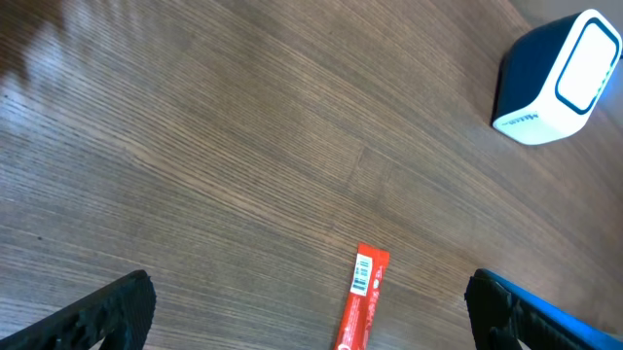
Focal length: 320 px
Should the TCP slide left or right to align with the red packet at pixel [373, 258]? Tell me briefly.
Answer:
Going by the photo, right.
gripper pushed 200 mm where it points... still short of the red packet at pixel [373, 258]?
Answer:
nope
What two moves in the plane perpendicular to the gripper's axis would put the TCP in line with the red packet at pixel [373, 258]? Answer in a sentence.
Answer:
The gripper should go 55 mm to the right and 119 mm down.
